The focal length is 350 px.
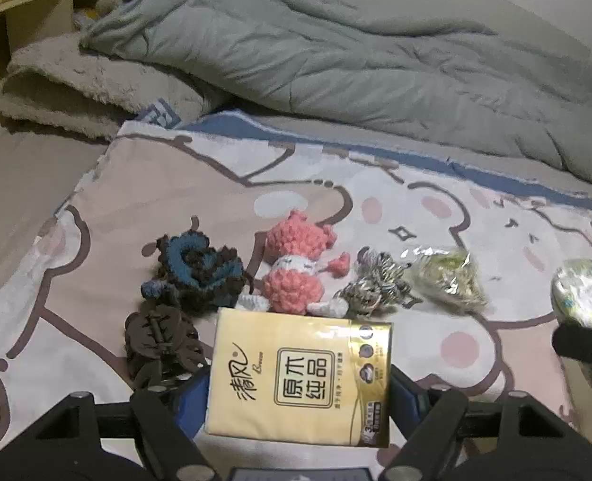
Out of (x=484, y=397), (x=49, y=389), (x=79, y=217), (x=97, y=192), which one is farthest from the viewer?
(x=97, y=192)

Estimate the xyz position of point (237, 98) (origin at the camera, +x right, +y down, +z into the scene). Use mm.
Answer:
(-121, -303, 697)

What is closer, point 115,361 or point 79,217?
point 115,361

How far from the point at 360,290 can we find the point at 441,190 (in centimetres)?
28.4

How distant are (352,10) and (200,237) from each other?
2.812 feet

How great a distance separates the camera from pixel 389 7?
91.1 centimetres

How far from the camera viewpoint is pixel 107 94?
0.500m

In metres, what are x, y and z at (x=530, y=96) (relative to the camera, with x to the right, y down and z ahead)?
(0.577, -0.386, 0.690)

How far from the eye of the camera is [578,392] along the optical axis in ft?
0.835

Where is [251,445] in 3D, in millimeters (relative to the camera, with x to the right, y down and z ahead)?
(-33, 147, 224)

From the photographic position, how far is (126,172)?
16.66 inches

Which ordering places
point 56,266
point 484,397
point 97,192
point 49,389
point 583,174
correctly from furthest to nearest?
point 583,174 → point 97,192 → point 56,266 → point 484,397 → point 49,389

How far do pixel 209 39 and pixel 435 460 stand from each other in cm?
64.9

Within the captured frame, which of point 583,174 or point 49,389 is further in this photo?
point 583,174

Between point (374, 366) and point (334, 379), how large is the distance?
16 mm

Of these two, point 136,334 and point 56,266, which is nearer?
point 136,334

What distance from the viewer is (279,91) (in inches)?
24.37

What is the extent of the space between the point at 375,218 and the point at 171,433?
1.275ft

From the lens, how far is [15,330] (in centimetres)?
24.4

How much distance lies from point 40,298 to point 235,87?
1.605ft

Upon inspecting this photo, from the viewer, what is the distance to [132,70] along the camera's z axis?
0.522 meters

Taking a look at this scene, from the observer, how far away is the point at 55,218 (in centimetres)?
34.3

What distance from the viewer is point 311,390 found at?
0.398 ft
